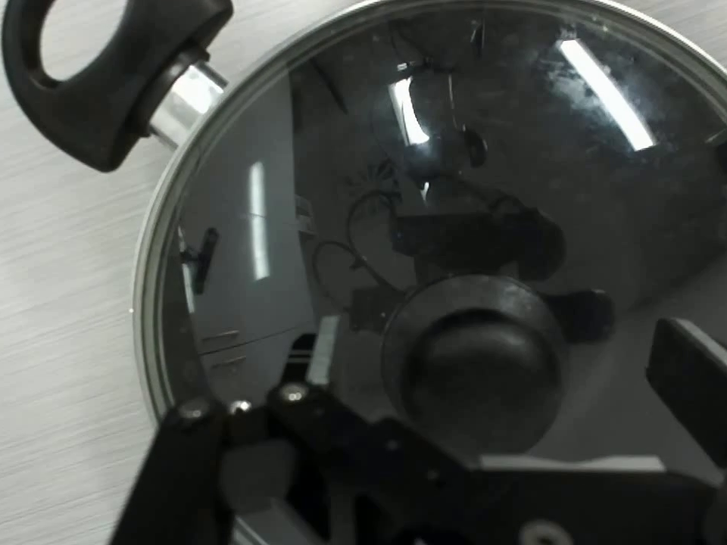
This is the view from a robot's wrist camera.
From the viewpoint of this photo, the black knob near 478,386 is 0.151 metres away.
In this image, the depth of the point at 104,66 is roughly 0.201 metres.
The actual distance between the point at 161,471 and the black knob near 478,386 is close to 0.087 metres.
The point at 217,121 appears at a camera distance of 0.204 metres.
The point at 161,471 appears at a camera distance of 0.093 metres.
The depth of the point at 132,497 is 0.088 metres.
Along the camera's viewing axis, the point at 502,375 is 0.150 metres out.
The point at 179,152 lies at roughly 0.203 metres from the camera.
